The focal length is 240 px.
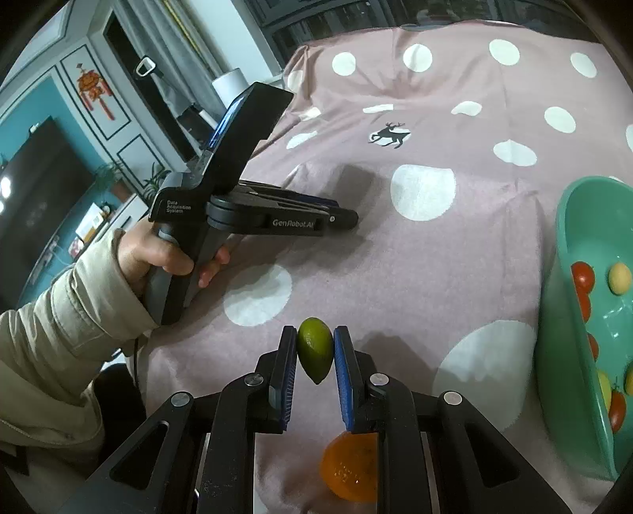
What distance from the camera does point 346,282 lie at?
0.201 m

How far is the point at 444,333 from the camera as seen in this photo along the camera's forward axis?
13.8 centimetres

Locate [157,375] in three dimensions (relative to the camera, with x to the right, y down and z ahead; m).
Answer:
(-0.159, 0.107, 0.193)

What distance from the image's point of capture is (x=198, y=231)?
0.163 meters

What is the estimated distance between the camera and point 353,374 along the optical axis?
0.263 feet

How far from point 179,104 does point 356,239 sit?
5.481 feet

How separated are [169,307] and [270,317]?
9.3cm

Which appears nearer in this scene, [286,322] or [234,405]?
[234,405]

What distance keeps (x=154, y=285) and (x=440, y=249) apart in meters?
0.242

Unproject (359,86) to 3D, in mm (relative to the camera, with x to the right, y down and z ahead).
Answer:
(109, -446, 462)

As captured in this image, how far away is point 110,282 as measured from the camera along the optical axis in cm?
15.6

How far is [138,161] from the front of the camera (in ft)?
5.581

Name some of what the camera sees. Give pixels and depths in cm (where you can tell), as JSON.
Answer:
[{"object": "pink cloth", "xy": [435, 277], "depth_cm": 16.8}, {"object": "lime", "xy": [314, 349], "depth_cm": 10.8}, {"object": "teal bowl", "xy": [562, 316]}, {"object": "television", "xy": [36, 198]}, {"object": "orange", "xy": [350, 467], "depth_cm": 8.2}]

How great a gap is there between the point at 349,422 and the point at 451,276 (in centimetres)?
13.8

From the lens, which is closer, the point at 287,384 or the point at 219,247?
the point at 287,384

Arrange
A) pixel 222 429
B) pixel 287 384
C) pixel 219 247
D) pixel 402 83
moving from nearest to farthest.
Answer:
pixel 222 429, pixel 287 384, pixel 219 247, pixel 402 83

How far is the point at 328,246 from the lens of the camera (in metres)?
0.235

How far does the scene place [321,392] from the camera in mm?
149
